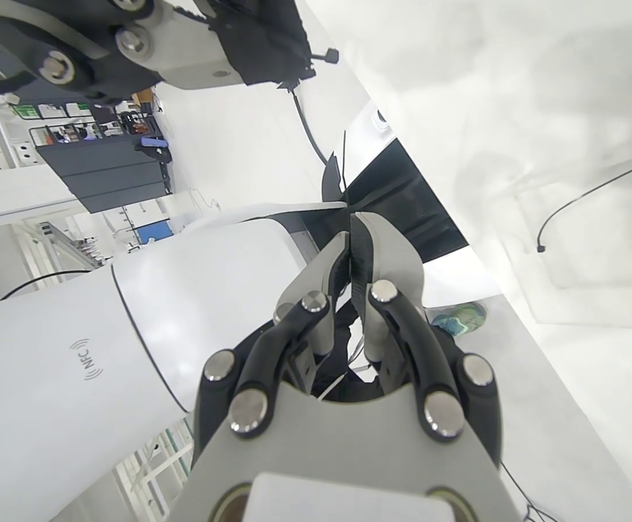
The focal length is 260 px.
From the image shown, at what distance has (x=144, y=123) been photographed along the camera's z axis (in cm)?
366.1

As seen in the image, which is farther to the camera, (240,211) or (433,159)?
(240,211)

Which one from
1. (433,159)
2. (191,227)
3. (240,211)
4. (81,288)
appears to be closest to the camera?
(433,159)

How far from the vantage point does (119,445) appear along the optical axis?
32.1 cm

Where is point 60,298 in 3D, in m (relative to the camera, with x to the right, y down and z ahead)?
(-0.257, 0.034, 0.306)

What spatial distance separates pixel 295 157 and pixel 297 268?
4.430 ft

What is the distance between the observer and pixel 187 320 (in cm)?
32.3

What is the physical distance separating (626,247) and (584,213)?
3.0 cm

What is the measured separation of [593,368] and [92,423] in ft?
1.441

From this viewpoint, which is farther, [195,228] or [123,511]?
[123,511]

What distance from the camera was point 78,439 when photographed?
0.290 meters

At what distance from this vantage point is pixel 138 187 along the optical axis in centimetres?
423.2

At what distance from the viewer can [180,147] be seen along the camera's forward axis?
3.560m

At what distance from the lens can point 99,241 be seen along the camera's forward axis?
15.642 ft

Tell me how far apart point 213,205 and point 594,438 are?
3703mm

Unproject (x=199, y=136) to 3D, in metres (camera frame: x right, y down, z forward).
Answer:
(-1.241, -1.370, 2.808)

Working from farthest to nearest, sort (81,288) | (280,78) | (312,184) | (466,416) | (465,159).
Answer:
(312,184) > (81,288) > (465,159) > (280,78) > (466,416)

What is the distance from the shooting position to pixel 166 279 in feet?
1.060

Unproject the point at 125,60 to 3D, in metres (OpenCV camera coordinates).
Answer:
(-0.061, -0.066, 0.084)

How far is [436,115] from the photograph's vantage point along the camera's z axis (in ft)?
0.629

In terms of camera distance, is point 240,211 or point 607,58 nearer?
point 607,58

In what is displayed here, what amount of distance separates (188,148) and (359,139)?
3329mm

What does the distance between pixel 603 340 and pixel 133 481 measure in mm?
5523
